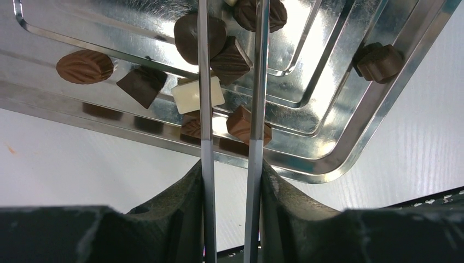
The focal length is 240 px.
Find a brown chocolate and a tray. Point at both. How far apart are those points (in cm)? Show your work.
Brown chocolate: at (231, 64), depth ≈ 16.5 cm
Tray: at (328, 108), depth ≈ 19.9 cm
Offset across the image ≈ 8.5 cm
Depth offset = 19.9 - 16.5 = 3.4 cm
Total distance = sqrt(offset across the image^2 + depth offset^2) = sqrt(8.5^2 + 3.4^2) = 9.2 cm
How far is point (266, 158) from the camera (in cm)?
21.5
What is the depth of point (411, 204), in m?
0.25
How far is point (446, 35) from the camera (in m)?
0.17
